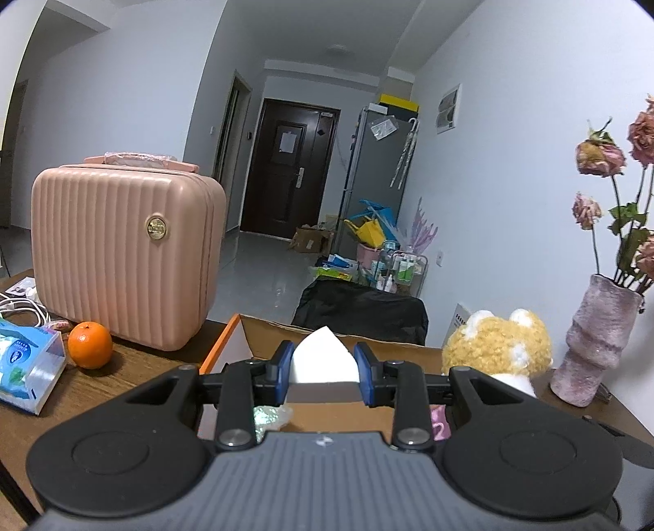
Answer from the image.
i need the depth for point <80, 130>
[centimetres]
Maybe 205.4 centimetres.
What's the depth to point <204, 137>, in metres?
It's roughly 2.567 metres from the lens.
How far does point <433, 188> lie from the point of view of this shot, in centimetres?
The depth is 204.6 centimetres.
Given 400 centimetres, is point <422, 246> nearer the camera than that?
Yes.
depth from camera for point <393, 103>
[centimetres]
Looks like 268.3 centimetres.
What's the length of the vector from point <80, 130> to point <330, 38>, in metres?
They're about 2.876 metres apart.
